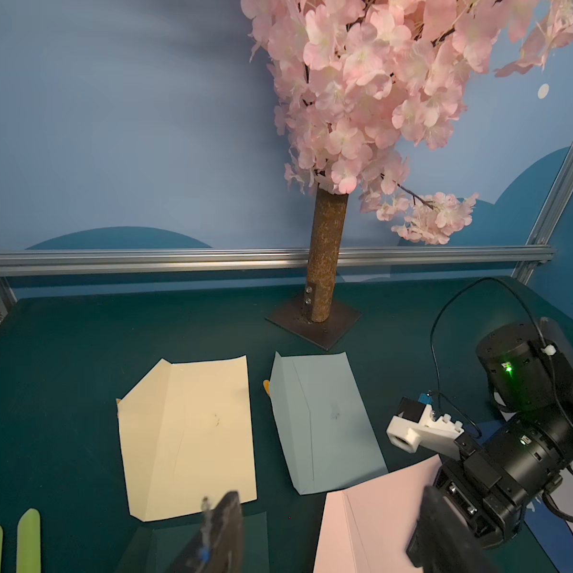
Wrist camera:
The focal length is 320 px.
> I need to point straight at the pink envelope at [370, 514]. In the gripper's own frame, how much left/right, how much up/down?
Move the gripper 0.042 m right and 0.245 m down.
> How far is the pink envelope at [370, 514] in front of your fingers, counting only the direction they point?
Something like 0.151 m.
